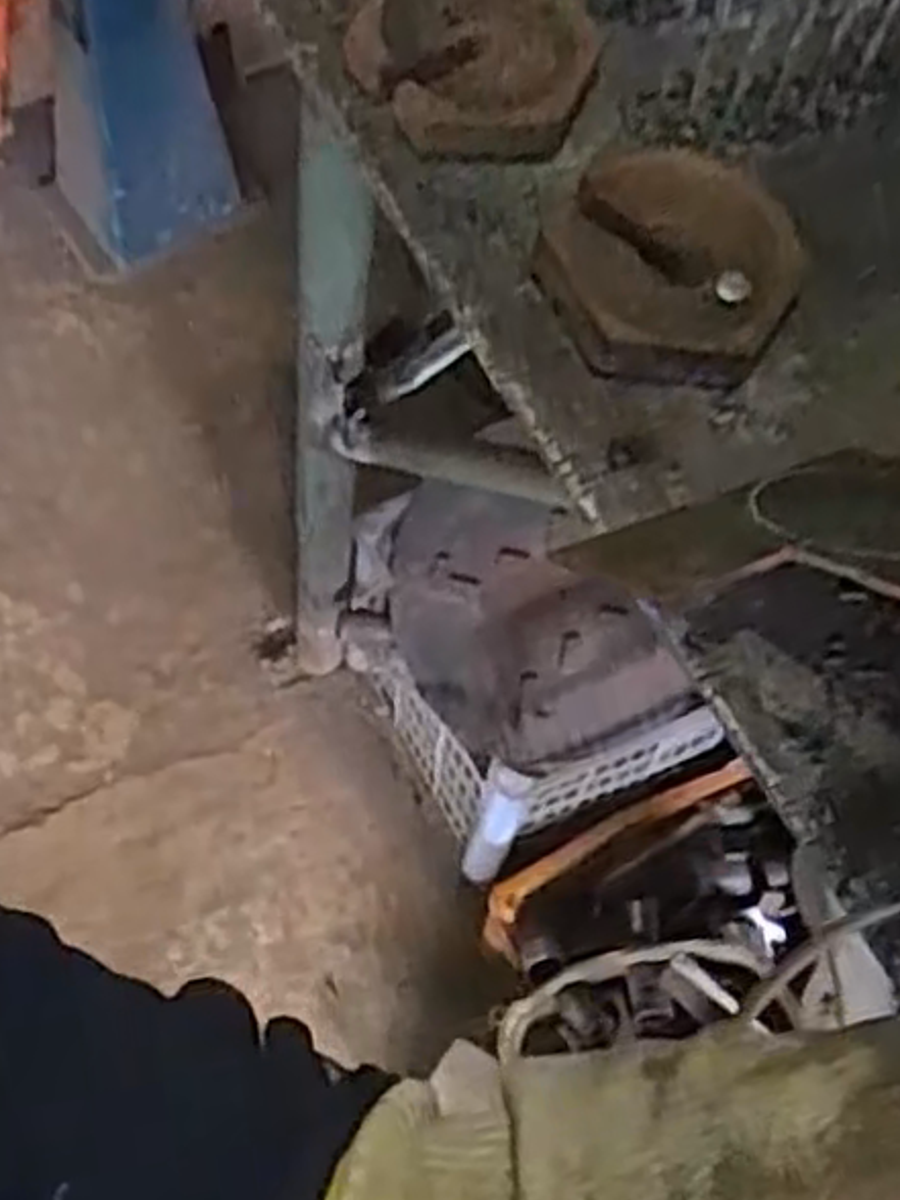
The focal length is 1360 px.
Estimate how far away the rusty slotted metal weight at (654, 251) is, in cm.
55.4
